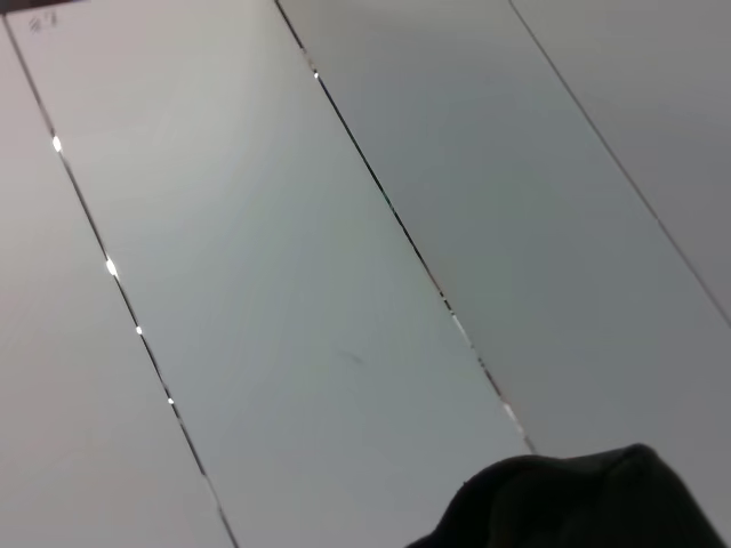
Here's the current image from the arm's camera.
Q1. Please tell me the depth of the spot at pixel (449, 158) as seen from the camera. Tell me briefly.
A1. It's 1.008 m away.

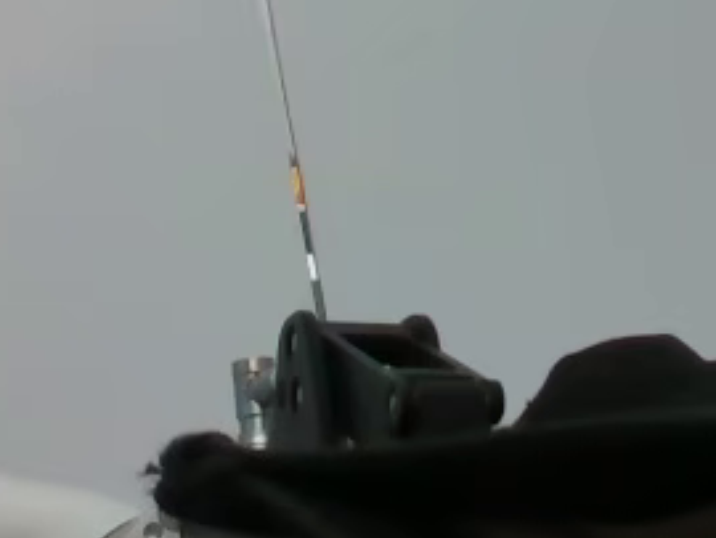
Q2. Please tell me the depth of the spot at pixel (253, 178) as seen from the camera. Tell me briefly.
A2. It's 0.815 m away.

